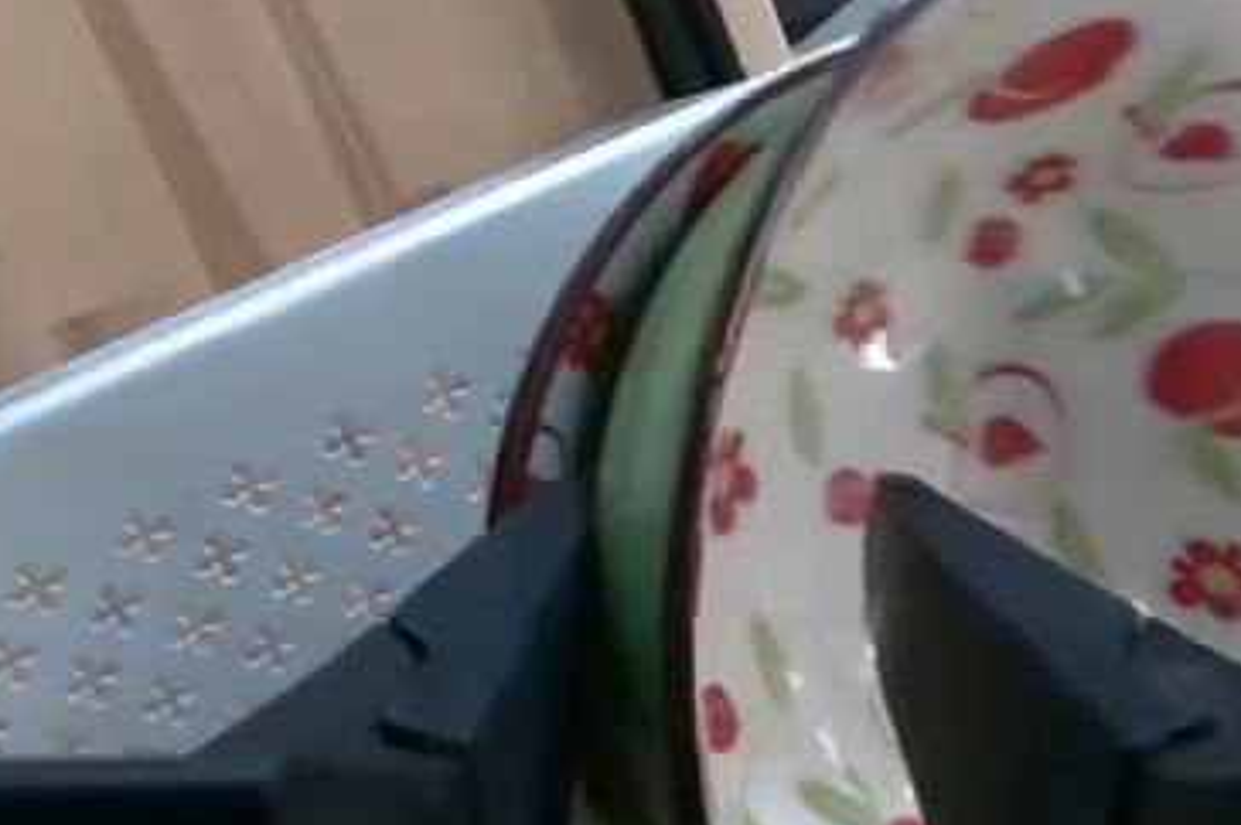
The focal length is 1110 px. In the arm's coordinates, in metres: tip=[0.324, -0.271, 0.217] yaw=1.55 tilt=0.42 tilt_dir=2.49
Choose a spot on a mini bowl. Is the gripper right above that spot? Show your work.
Mini bowl: pixel (1058, 366)
Going straight down, the gripper lands at: (480, 371)
Gap right in the picture ≈ 0.058 m
Gap up in the picture ≈ 0.012 m
Picture right, in the arm's axes = (cos(yaw), sin(yaw)) = (cos(1.55), sin(1.55)) = (0.021, 1.000)
Picture up, in the arm's axes = (-sin(yaw), cos(yaw)) = (-1.000, 0.021)
Move = gap right · picture right + gap up · picture up = 0.058 · (0.021, 1.000) + 0.012 · (-1.000, 0.021) = (-0.011, 0.058) m
Target = tip + move = (0.324, -0.271) + (-0.011, 0.058) = (0.313, -0.213) m
Length of the move = √((-0.011)² + 0.058²) = 0.059 m
Lined up (within 0.02 m)? 0.059 ≥ 0.02, so no
